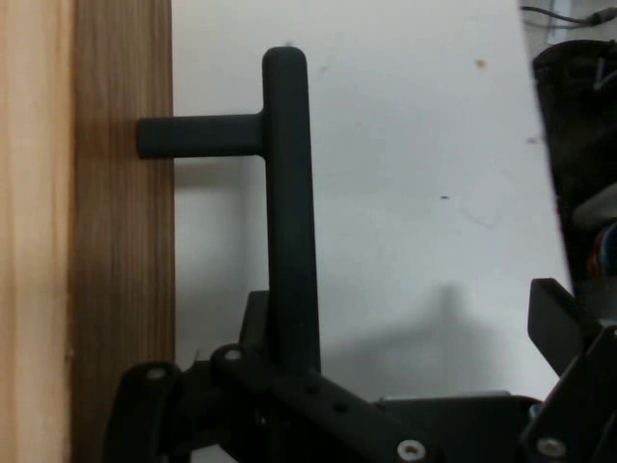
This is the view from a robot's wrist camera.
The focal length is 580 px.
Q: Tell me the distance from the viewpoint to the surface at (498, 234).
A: About 23.4 cm from the camera.
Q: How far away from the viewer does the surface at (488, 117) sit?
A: It's about 24.3 cm away.
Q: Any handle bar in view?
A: yes
